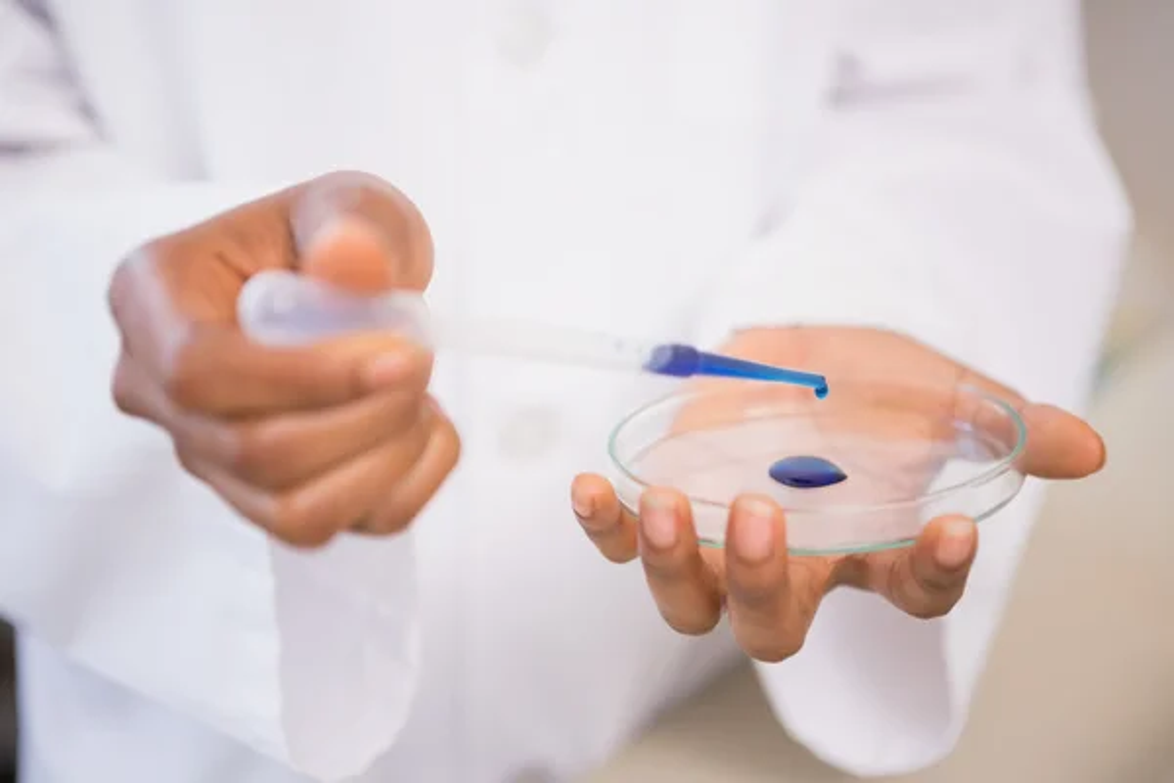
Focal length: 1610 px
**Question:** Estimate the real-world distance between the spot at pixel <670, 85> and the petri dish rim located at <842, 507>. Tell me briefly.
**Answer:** About 20.9 cm apart.

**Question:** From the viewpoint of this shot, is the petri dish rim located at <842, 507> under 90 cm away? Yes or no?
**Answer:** yes

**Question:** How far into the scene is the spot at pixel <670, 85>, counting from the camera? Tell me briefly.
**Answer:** 53.5 cm from the camera.

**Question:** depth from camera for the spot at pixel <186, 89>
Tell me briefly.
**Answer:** Maybe 48.0 cm.

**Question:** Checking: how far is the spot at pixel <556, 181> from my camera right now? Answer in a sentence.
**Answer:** I'd say 50.1 cm.

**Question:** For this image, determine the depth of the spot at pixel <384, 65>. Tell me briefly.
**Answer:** 46.5 cm.

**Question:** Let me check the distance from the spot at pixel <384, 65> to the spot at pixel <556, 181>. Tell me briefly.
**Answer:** ~6.7 cm

